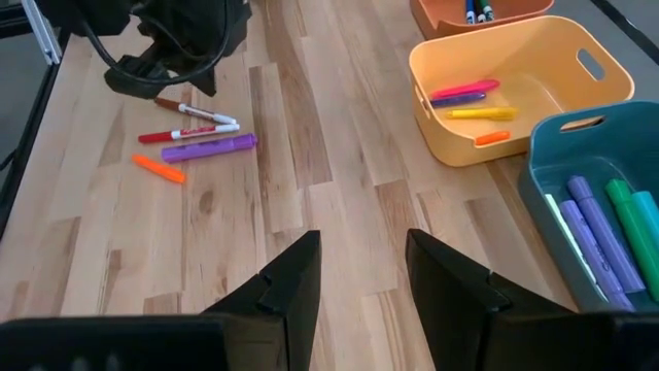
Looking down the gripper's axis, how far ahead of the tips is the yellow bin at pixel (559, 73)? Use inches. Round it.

13

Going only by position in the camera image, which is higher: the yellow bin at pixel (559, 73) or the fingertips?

the yellow bin at pixel (559, 73)

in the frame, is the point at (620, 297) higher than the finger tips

no

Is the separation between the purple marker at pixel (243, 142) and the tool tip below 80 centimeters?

yes

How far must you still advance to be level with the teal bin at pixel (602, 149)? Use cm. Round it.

26

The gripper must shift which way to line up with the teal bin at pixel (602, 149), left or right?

right

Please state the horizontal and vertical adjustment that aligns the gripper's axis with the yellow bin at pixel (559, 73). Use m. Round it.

right by 0.27 and up by 0.04

